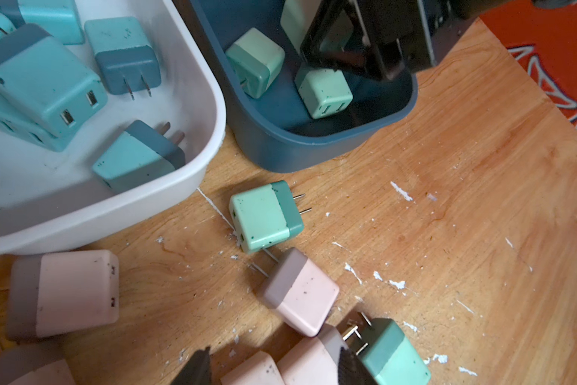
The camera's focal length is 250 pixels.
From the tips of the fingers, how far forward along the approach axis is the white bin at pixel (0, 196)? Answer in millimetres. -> 87 mm
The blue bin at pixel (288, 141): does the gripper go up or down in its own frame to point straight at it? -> up
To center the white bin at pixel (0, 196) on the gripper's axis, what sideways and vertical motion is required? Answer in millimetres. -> left: 172 mm and up: 27 mm
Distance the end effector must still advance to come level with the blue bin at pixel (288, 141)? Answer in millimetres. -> 102 mm
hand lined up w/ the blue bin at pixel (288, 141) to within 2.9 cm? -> nope
